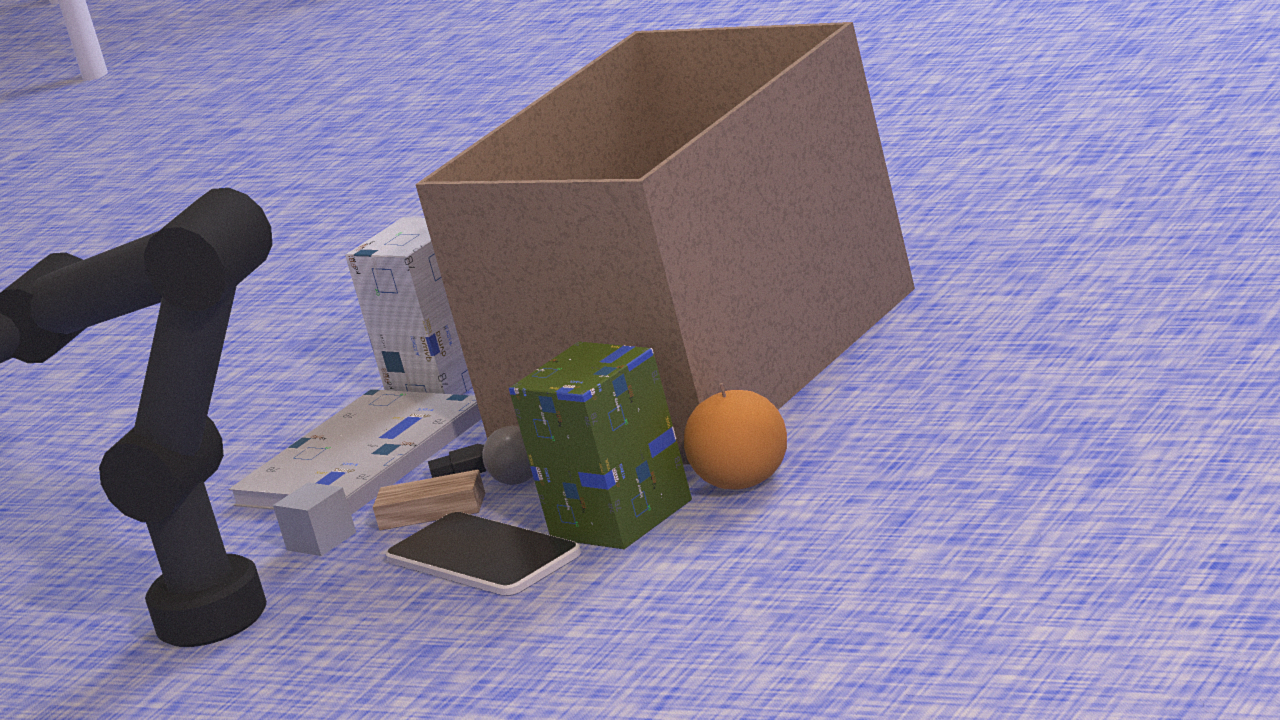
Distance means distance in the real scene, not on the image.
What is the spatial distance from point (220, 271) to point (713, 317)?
1.279 ft

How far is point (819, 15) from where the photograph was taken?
11.758ft

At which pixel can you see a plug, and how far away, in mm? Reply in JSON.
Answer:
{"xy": [458, 461], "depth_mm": 2736}

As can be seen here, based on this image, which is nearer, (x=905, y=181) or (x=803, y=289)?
(x=803, y=289)

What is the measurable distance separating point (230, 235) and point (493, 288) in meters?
0.296

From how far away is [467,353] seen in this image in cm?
273.3

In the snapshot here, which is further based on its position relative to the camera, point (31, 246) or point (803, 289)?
point (31, 246)

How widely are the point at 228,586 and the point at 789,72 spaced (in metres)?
0.557

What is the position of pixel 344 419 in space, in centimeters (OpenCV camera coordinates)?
(-22.7, 4.6, 286.8)

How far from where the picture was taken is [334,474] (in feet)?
9.089

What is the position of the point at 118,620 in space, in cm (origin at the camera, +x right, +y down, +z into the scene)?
(-37.1, 18.6, 265.5)

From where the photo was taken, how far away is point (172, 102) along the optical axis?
3.853m

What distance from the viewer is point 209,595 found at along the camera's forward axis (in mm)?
2567

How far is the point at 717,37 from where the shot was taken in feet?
9.381

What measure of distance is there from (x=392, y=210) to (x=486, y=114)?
23.4 cm

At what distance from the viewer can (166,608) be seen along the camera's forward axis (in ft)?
8.439

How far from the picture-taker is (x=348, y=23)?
3.969 metres

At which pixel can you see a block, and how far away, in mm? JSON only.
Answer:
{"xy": [428, 499], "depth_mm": 2675}
